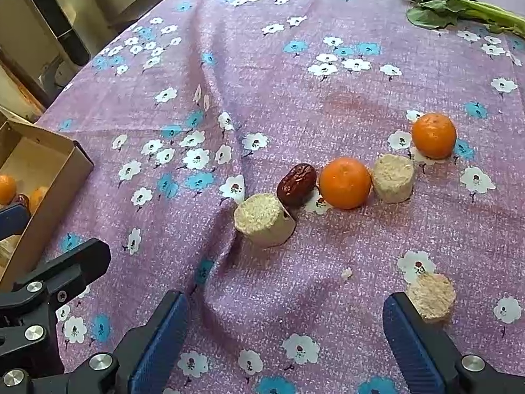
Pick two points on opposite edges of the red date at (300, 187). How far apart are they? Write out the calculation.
Actual size ≈ 2.2 cm
Endpoints: (286, 175), (311, 197)
Apparent size = √((311 − 286)² + (197 − 175)²) = 33 px
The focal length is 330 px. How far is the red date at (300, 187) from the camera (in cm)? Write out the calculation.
Distance = focal length × actual size ÷ apparent size = 330 × 2.2 ÷ 33 = 22.0 cm
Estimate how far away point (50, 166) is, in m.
0.310
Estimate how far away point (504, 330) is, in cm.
16.0
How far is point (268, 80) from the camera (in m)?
0.301
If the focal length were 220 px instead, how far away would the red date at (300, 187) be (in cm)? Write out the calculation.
Distance = focal length × actual size ÷ apparent size = 220 × 2.2 ÷ 33 = 14.7 cm
